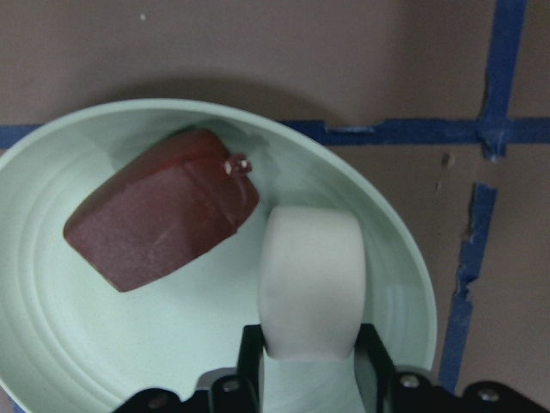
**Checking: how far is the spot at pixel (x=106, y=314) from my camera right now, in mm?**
193

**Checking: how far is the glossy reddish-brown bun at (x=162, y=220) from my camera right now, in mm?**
124

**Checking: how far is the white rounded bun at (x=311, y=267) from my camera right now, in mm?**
133

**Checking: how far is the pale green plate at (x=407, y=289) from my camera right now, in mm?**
156

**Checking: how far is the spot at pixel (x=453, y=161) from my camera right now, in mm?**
154

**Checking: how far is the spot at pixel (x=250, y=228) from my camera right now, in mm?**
169

